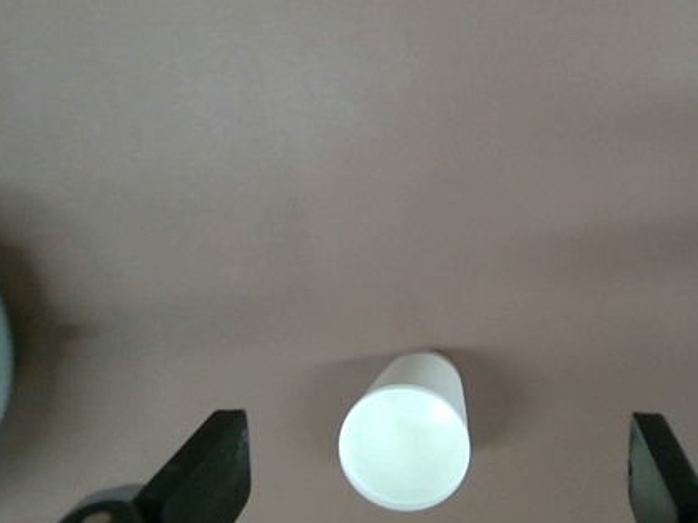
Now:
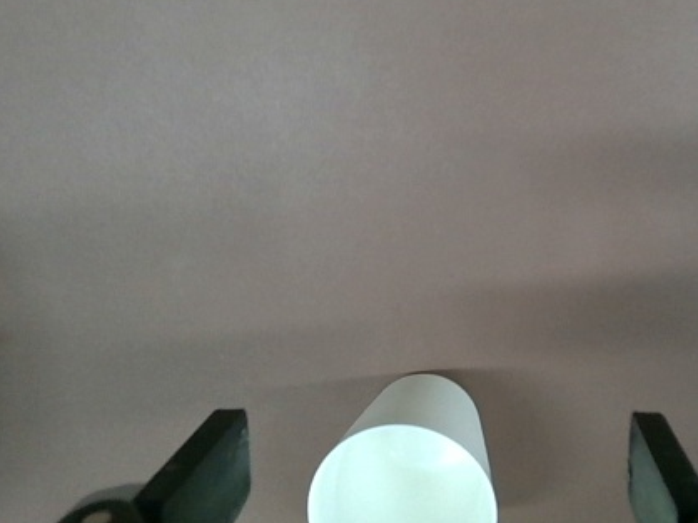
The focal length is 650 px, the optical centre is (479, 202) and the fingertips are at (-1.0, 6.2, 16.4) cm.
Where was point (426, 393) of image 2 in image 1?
[422, 365]
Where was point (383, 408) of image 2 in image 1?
[390, 376]
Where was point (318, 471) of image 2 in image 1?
[344, 423]
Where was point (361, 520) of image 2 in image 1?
[376, 457]
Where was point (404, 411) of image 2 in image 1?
[406, 377]
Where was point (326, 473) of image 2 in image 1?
[351, 422]
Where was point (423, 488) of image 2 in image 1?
[419, 433]
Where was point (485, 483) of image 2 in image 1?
[463, 431]
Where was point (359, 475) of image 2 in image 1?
[374, 424]
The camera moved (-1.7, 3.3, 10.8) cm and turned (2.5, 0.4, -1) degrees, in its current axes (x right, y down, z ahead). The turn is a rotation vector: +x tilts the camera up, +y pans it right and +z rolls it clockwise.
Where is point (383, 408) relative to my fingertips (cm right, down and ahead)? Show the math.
In image 1: (390, 376)
Lens distortion: small
Corrected for the turn = (390, 376) rotated by (-2.5, -0.4, 1) degrees = (381, 405)
Parallax in y = 405 - 408 = -3 px, too small to triangulate
Depth ≈ 28.5 cm
Right of the camera = (x - centre x) * depth / focal length = (383 - 479) * 28.5 / 650 = -4.2 cm
Down from the camera = (y - centre y) * depth / focal length = (408 - 202) * 28.5 / 650 = 9.0 cm
Offset = (right, down, depth) - fingertips = (-4.2, 9.0, 28.5) - (-1.0, 6.2, 16.4) = (-3.2, 2.8, 12.1) cm
Is that point where the fingertips would close? no
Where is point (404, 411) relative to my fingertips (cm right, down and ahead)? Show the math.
In image 1: (406, 377)
Lens distortion: small
Corrected for the turn = (406, 377) rotated by (-2.5, -0.4, 1) degrees = (397, 407)
Parallax in x = 397 - 404 = -7 px, too small to triangulate
Depth ≈ 27.7 cm
Right of the camera = (x - centre x) * depth / focal length = (404 - 479) * 27.7 / 650 = -3.2 cm
Down from the camera = (y - centre y) * depth / focal length = (411 - 202) * 27.7 / 650 = 8.9 cm
Offset = (right, down, depth) - fingertips = (-3.2, 8.9, 27.7) - (-1.0, 6.2, 16.4) = (-2.2, 2.7, 11.3) cm
Is that point where the fingertips would close? no
